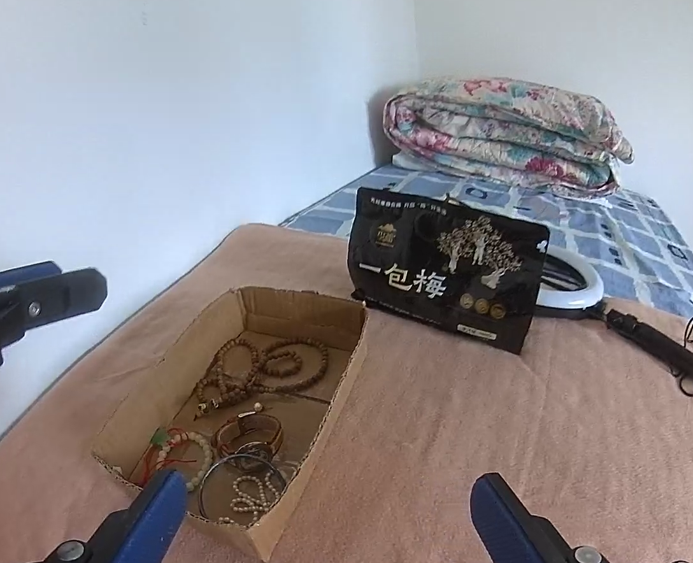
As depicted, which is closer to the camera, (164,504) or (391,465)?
(164,504)

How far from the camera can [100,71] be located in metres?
0.400

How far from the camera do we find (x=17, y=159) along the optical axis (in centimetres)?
33.1

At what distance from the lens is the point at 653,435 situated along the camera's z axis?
11.81 inches

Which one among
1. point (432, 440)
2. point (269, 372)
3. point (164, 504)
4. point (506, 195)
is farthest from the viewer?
point (506, 195)

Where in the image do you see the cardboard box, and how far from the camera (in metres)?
(321, 430), 0.269 metres

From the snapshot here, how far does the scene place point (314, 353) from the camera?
42.4 cm

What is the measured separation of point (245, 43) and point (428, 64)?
1053 millimetres

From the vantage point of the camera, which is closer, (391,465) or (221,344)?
(391,465)

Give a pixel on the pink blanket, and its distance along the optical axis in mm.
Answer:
(449, 492), 274 mm

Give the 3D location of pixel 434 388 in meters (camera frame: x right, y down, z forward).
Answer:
(0.090, 0.105, 0.379)

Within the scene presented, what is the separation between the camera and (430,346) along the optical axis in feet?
1.436

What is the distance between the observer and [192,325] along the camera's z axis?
0.384 m

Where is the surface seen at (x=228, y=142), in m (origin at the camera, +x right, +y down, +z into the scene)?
(-0.206, -0.261, 0.664)

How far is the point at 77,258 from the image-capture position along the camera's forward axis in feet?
1.439

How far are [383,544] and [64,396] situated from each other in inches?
16.21

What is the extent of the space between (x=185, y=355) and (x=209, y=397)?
51 millimetres

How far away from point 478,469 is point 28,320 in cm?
32.9

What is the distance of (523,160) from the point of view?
1.034m
